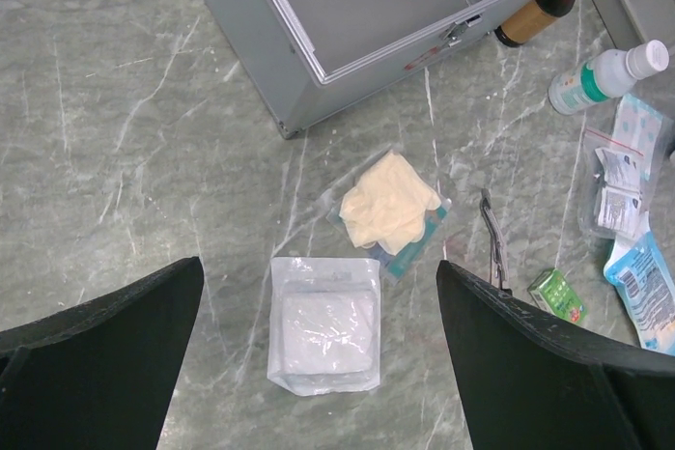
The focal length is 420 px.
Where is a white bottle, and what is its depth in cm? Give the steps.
Pixel: (602, 80)
Edge pixels: (598, 55), (619, 96)
Span in pixels = √((619 − 598)² + (96 − 55)²) = 46 px
True span ≈ 4.4 cm
Depth = focal length × true span ÷ span in pixels = 420 × 4.4 ÷ 46 = 40.2 cm
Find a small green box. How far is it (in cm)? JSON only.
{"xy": [553, 295], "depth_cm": 40.2}
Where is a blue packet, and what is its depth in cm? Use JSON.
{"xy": [635, 270], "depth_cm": 44.1}
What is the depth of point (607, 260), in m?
0.447
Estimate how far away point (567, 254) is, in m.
0.438
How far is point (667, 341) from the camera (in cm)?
45.6
